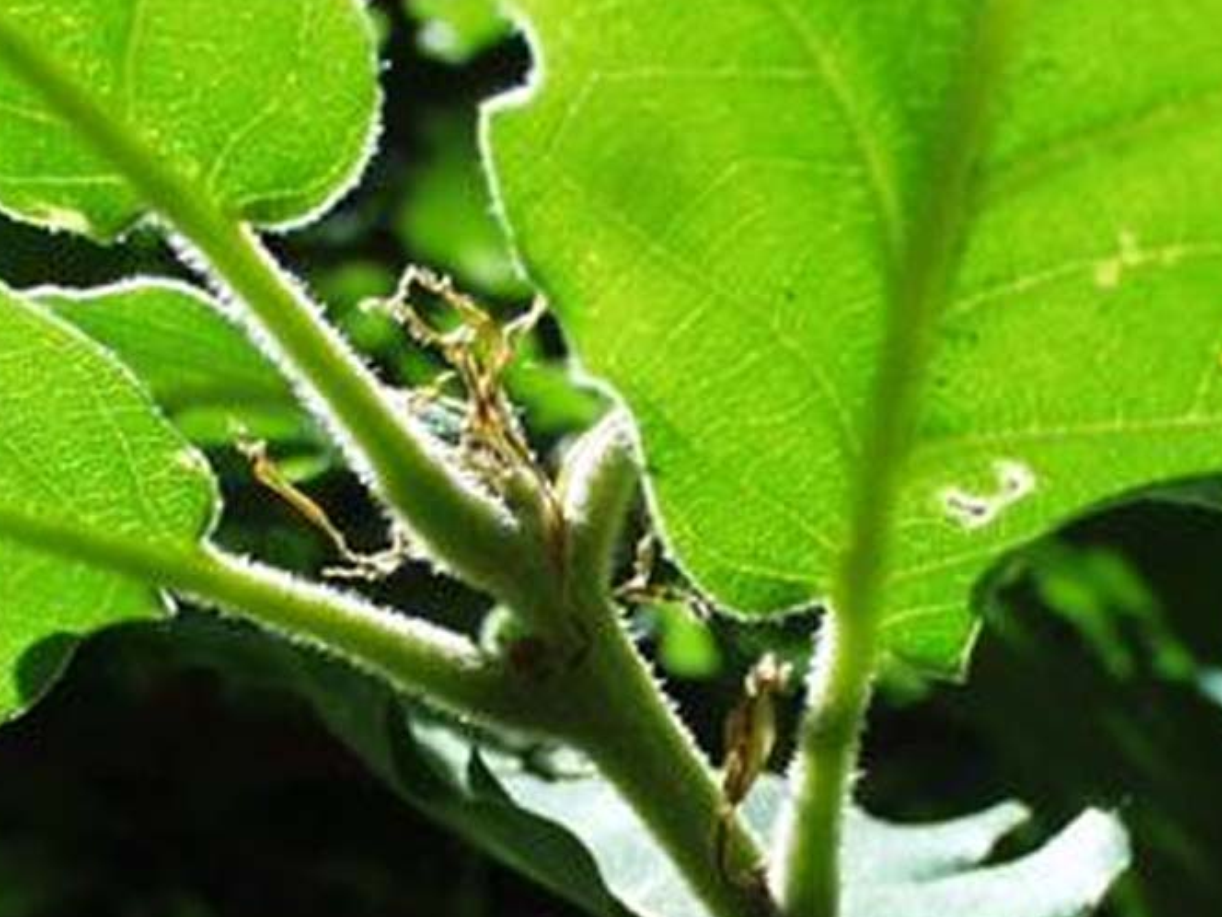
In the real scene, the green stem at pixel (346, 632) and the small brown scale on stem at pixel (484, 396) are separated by 1.0cm, point to point.
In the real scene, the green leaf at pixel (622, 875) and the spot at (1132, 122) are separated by 5.7cm, point to point.
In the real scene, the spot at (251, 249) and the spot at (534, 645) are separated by 1.7cm, point to point.
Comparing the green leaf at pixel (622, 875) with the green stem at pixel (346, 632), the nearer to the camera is the green stem.
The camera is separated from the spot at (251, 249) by 18.4cm.
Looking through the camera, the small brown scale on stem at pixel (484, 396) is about 19.1cm away.
